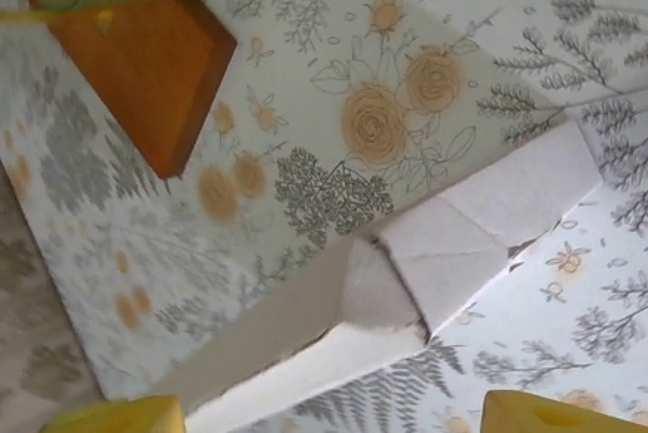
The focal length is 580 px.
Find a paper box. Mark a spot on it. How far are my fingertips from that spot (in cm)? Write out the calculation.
Where the fingertips would meet: at (334, 423), depth ≈ 9.3 cm
Paper box: at (367, 305), depth ≈ 12.6 cm
Ahead = object depth - fingertip depth = 12.6 - 9.3 = 3.3 cm
Right of the fingertips ≈ 0.8 cm
Down from the fingertips ≈ -1.3 cm
Straight-line distance = sqrt(ahead^2 + right^2 + down^2) = sqrt(3.3^2 + 0.8^2 + (-1.3)^2) = 3.6 cm
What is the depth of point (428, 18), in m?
0.253
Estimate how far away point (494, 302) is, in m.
0.273
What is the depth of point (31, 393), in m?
0.669
